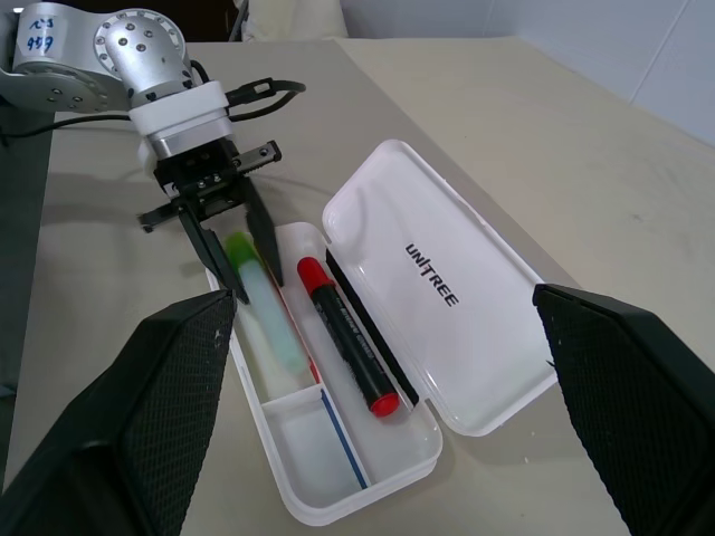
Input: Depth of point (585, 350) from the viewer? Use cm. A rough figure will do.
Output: 8 cm.
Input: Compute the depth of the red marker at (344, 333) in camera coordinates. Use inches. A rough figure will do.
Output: 11 in.
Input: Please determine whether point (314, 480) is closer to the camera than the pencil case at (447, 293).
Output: Yes.
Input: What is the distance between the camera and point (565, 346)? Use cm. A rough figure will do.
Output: 9 cm.
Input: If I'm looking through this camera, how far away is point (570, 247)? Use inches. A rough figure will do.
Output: 15 in.
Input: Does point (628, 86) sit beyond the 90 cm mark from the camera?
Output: No.
